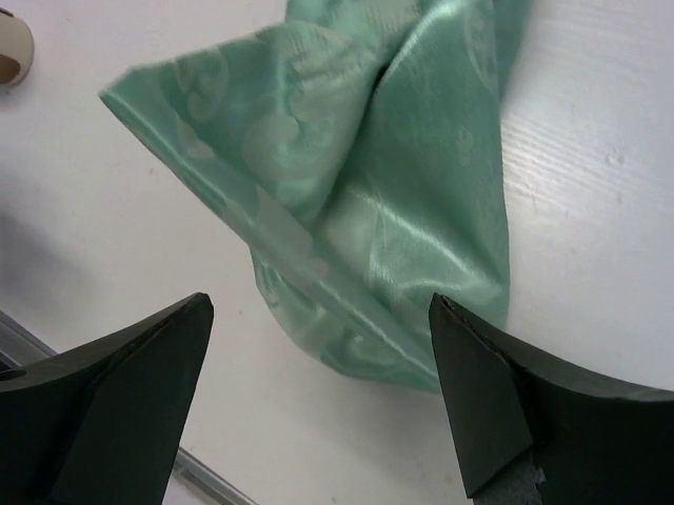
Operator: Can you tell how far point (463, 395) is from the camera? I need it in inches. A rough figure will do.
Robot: Its depth is about 4 in.
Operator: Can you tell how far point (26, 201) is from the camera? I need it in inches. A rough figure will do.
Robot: Its depth is about 16 in.
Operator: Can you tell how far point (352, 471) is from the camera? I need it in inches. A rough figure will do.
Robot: Its depth is about 12 in.
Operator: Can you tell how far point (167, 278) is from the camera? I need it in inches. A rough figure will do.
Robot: Its depth is about 14 in.
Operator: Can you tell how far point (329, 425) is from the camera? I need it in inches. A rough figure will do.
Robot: Its depth is about 12 in.
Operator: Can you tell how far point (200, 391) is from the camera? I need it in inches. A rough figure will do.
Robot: Its depth is about 13 in.
